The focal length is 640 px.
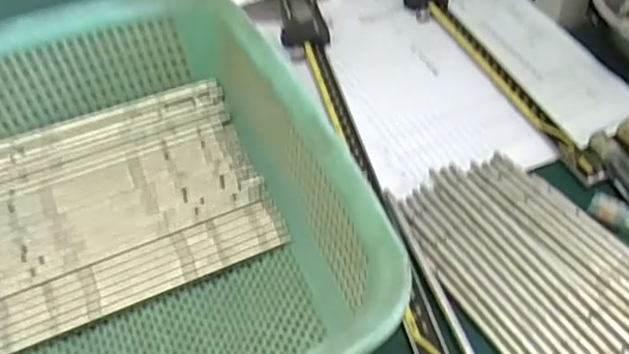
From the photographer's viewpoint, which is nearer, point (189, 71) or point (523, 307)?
point (523, 307)

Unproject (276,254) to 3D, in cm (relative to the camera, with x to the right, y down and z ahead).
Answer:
(-2.0, 4.3, 36.1)

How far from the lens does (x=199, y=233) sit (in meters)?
0.370

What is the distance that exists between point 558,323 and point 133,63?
0.309 meters

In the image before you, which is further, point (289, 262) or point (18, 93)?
point (18, 93)

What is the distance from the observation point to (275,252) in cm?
36.2

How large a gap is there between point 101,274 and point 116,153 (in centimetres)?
8.2

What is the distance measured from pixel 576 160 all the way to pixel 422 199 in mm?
103

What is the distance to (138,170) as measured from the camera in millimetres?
397

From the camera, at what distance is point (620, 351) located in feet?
0.973

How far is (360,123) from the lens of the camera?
1.392 ft

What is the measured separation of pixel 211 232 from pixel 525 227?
17.9 cm

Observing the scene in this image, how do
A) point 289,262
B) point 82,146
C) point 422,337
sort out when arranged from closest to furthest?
point 422,337 → point 289,262 → point 82,146

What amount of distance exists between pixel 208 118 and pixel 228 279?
11.6cm

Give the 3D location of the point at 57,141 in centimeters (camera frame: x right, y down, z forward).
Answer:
(-15.6, -2.1, 41.7)

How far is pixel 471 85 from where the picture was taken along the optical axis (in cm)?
43.8

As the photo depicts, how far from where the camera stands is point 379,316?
0.793 feet

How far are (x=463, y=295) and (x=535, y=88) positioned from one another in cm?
17.6

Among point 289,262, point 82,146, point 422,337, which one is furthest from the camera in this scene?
point 82,146

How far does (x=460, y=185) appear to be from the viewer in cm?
37.7

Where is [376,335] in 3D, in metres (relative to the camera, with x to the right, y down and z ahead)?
(0.023, 0.060, 0.236)

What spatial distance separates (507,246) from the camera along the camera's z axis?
344mm

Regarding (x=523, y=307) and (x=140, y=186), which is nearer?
(x=523, y=307)
